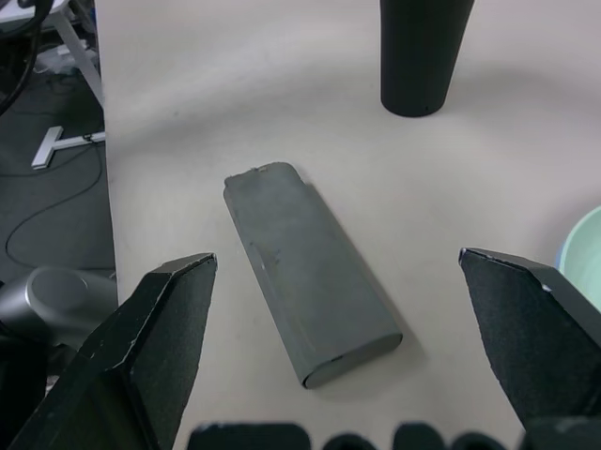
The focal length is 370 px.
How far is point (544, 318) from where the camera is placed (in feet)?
0.229

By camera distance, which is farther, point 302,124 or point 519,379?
point 302,124

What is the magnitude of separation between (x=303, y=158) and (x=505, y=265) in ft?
0.802

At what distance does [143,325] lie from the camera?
0.065 meters

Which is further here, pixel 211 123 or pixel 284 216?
pixel 211 123

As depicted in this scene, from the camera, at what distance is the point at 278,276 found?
213 millimetres

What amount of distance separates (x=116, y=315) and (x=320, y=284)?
0.147m

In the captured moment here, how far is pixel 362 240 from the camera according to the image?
257 millimetres

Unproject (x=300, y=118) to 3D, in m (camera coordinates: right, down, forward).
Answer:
(0.004, -0.098, 0.350)

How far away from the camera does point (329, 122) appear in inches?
13.47

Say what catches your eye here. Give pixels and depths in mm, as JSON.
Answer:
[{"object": "closed case", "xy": [306, 271], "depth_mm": 213}]

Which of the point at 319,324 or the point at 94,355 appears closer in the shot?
the point at 94,355

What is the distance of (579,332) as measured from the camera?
62mm

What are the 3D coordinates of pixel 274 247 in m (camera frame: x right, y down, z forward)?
(-0.013, 0.015, 0.227)

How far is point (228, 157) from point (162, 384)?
10.98 inches

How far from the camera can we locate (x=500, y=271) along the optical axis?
0.085 m

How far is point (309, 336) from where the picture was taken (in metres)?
0.186

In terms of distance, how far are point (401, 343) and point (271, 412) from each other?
81 mm
